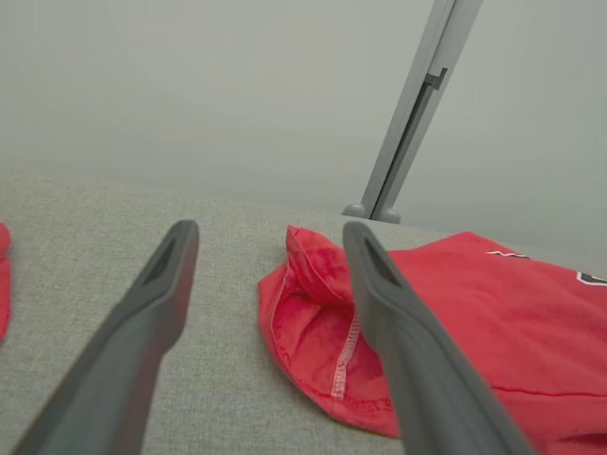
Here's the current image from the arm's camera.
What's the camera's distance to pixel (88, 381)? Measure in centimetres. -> ~6.2 centimetres
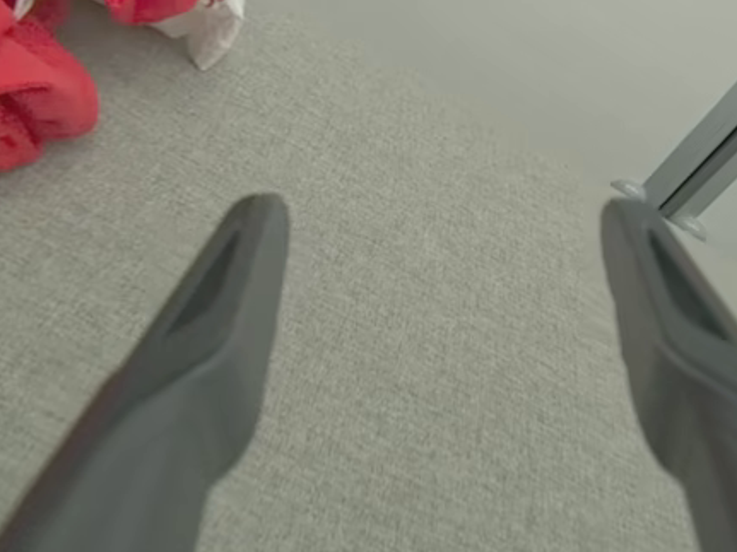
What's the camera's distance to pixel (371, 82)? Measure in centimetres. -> ~39.0 centimetres
